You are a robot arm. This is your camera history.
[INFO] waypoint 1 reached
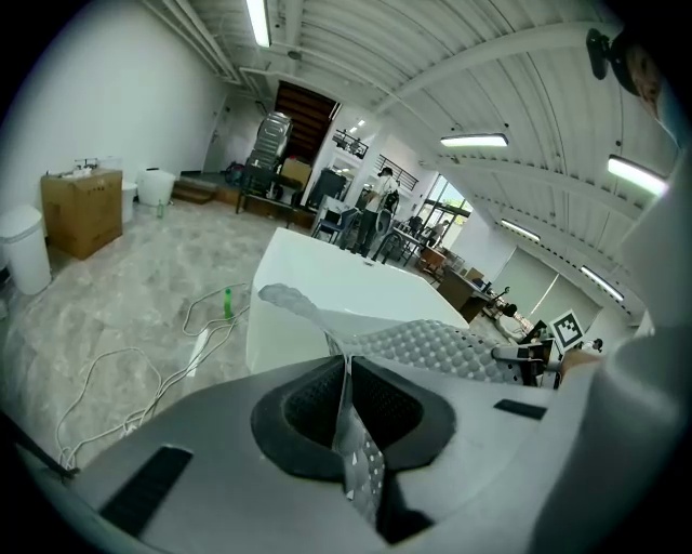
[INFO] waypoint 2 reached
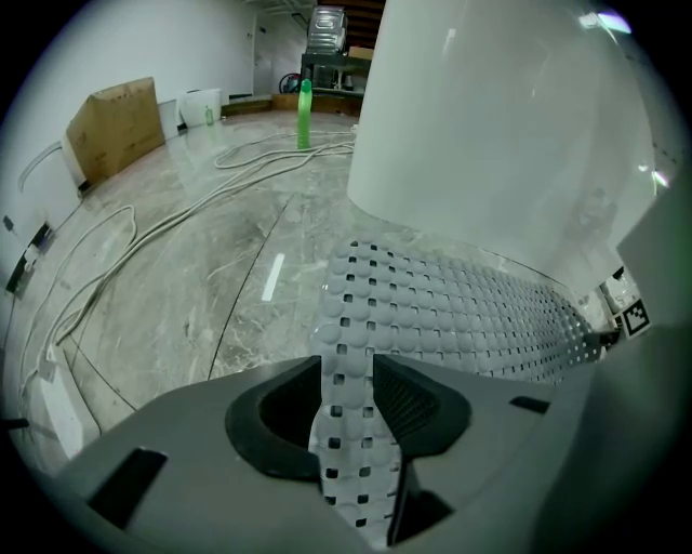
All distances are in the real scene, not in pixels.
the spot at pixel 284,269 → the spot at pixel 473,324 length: 0.9 ft
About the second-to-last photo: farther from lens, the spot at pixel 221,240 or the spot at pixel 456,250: The spot at pixel 456,250
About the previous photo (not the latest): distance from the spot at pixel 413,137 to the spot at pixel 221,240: 13.5 ft
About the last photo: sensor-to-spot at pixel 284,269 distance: 0.6 ft
